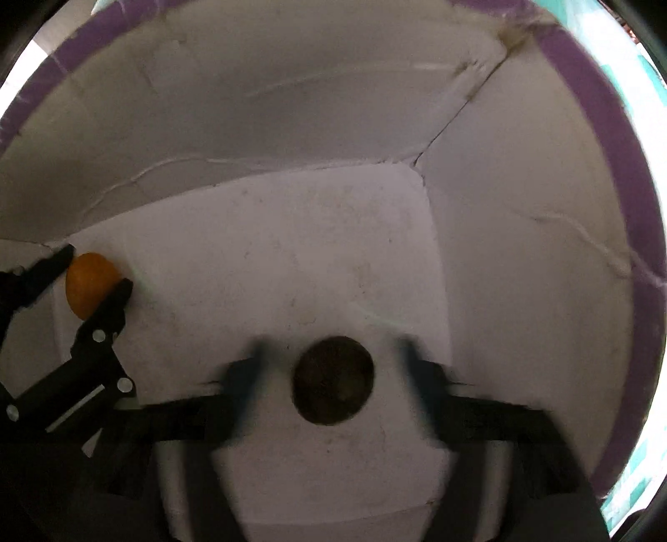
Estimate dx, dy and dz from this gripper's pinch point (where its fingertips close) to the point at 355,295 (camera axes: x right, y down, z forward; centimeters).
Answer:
(0.9, -2.8, 0.0)

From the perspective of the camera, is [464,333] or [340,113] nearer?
[340,113]

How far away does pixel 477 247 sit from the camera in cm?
11.0

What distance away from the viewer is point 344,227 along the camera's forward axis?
130mm

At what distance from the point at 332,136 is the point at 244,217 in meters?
0.062

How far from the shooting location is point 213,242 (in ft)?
0.409

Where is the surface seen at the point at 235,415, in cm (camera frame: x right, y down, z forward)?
(-3.3, 4.5, 7.2)

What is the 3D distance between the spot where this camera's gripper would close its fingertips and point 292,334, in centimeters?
2.5

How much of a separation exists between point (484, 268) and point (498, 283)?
0.011 metres

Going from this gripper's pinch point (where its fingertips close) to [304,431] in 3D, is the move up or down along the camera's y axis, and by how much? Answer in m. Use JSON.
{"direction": "down", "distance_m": 0.049}

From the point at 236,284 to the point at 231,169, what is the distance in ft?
0.206

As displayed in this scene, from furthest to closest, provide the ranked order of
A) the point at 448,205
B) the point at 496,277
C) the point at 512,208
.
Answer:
the point at 448,205 > the point at 496,277 > the point at 512,208

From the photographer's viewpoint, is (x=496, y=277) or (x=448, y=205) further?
(x=448, y=205)

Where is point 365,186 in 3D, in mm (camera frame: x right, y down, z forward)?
(16, -48, 131)

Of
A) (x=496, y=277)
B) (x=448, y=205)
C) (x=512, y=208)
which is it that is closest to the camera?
(x=512, y=208)

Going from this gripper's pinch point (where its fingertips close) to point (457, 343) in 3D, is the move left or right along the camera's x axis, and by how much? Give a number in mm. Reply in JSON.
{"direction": "right", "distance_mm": 68}

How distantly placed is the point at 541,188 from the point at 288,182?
11.7cm

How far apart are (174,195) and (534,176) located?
17.6 centimetres

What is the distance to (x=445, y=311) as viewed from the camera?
13.5 cm

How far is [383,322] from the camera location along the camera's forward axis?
130 mm

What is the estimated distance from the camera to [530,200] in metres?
0.071

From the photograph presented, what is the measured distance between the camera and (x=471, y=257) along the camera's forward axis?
0.116 meters

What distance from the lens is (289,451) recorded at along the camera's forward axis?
0.409ft

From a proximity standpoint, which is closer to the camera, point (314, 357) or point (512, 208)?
point (512, 208)

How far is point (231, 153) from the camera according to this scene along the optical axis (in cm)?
11.6

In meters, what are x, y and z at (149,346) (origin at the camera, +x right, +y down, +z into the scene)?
(-0.109, 0.040, 0.118)

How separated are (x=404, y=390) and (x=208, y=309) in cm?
11.4
